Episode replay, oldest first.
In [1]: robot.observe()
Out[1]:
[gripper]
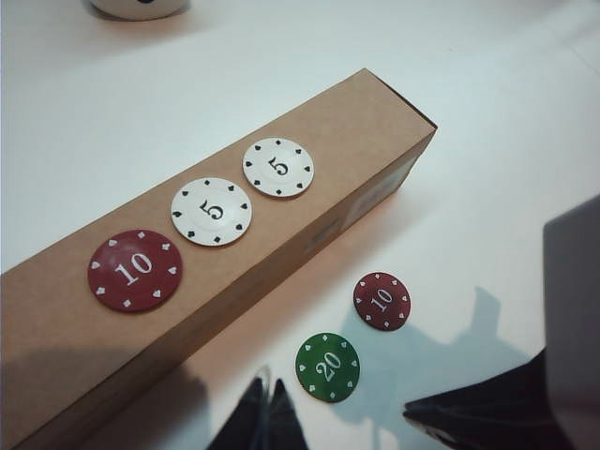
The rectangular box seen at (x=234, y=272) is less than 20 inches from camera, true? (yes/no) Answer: yes
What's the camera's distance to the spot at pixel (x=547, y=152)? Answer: The depth at the spot at pixel (x=547, y=152) is 14.9 inches.
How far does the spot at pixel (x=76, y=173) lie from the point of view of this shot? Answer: In this image, the depth of the spot at pixel (x=76, y=173) is roughly 11.0 inches.
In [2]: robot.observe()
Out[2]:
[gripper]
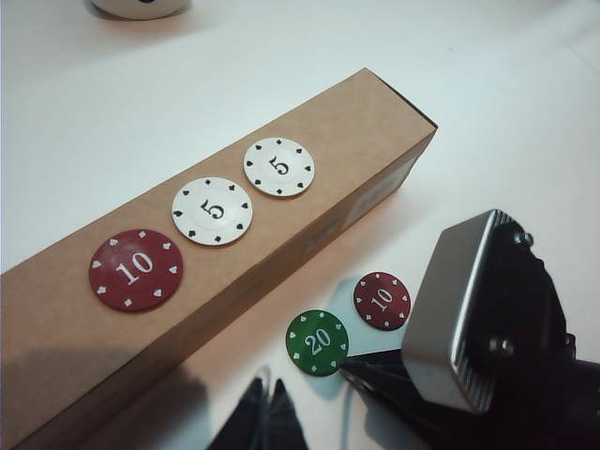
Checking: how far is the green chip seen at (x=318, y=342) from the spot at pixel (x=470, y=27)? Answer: The Euclidean distance from the green chip seen at (x=318, y=342) to the spot at pixel (x=470, y=27) measures 14.5 inches.
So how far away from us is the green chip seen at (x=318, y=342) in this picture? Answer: The distance between the lens and the green chip seen at (x=318, y=342) is 10.1 inches.
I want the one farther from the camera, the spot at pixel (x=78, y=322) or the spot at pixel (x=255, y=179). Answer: In this photo, of the spot at pixel (x=78, y=322) and the spot at pixel (x=255, y=179), the more distant one is the spot at pixel (x=255, y=179).
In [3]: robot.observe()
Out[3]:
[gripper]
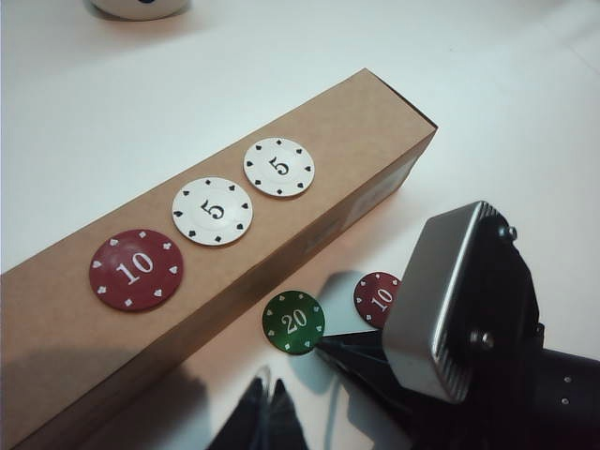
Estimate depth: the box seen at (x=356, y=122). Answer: The distance from the camera to the box seen at (x=356, y=122) is 10.2 inches.
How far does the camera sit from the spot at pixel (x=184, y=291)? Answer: From the lens, the spot at pixel (x=184, y=291) is about 7.5 inches away.
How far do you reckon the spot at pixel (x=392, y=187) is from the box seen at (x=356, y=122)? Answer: In the real scene, the spot at pixel (x=392, y=187) and the box seen at (x=356, y=122) are separated by 2.5 inches, point to point.
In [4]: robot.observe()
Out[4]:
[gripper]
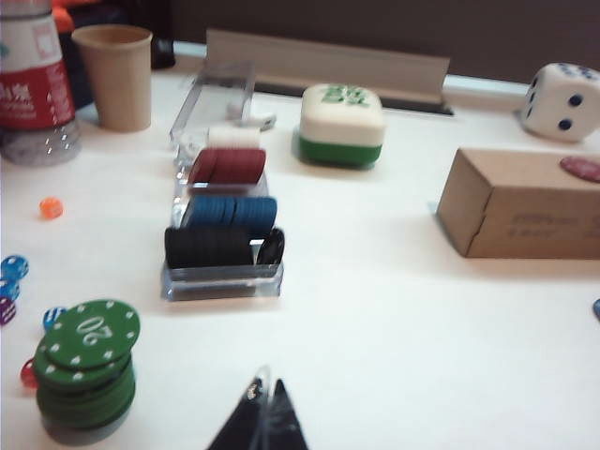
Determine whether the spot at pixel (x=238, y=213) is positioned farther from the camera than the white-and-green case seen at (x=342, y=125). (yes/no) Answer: no
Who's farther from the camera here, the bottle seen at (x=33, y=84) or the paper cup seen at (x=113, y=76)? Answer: Of the bottle seen at (x=33, y=84) and the paper cup seen at (x=113, y=76), the more remote from the camera is the paper cup.
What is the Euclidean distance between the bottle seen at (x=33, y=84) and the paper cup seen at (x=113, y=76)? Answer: Measured point to point, the bottle seen at (x=33, y=84) and the paper cup seen at (x=113, y=76) are 3.4 inches apart.
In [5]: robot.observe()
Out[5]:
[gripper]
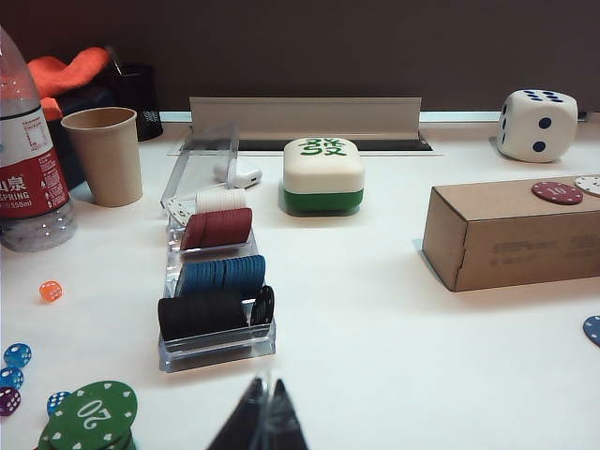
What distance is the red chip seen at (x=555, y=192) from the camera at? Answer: The red chip seen at (x=555, y=192) is at a depth of 13.9 inches.
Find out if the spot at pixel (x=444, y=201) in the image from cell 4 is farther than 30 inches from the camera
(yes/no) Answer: no
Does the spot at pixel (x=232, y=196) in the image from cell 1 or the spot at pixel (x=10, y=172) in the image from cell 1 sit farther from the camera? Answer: Of the spot at pixel (x=232, y=196) in the image from cell 1 and the spot at pixel (x=10, y=172) in the image from cell 1, the one sitting further away is the spot at pixel (x=10, y=172) in the image from cell 1.
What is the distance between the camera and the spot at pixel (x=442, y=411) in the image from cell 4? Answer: The picture puts the spot at pixel (x=442, y=411) in the image from cell 4 at a depth of 9.1 inches.
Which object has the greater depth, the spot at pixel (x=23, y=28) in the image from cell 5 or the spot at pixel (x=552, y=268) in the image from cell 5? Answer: Of the spot at pixel (x=23, y=28) in the image from cell 5 and the spot at pixel (x=552, y=268) in the image from cell 5, the more remote from the camera is the spot at pixel (x=23, y=28) in the image from cell 5.
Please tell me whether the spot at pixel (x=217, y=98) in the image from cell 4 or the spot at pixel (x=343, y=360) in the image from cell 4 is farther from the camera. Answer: From the camera's viewpoint, the farther of the spot at pixel (x=217, y=98) in the image from cell 4 and the spot at pixel (x=343, y=360) in the image from cell 4 is the spot at pixel (x=217, y=98) in the image from cell 4.
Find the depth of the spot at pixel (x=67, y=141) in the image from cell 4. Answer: The distance between the lens and the spot at pixel (x=67, y=141) in the image from cell 4 is 15.5 inches.
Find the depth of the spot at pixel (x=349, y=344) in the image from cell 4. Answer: Measured from the camera, the spot at pixel (x=349, y=344) in the image from cell 4 is 10.3 inches away.
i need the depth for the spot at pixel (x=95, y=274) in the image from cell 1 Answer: From where the picture was taken, the spot at pixel (x=95, y=274) in the image from cell 1 is about 7.2 inches away.
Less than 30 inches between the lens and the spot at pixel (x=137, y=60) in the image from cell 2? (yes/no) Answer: yes
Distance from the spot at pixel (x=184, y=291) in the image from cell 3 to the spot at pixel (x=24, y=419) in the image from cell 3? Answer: The spot at pixel (x=184, y=291) in the image from cell 3 lies at a distance from the spot at pixel (x=24, y=419) in the image from cell 3 of about 2.9 inches.
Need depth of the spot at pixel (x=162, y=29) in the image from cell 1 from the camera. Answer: From where the picture was taken, the spot at pixel (x=162, y=29) in the image from cell 1 is about 13.9 inches away.
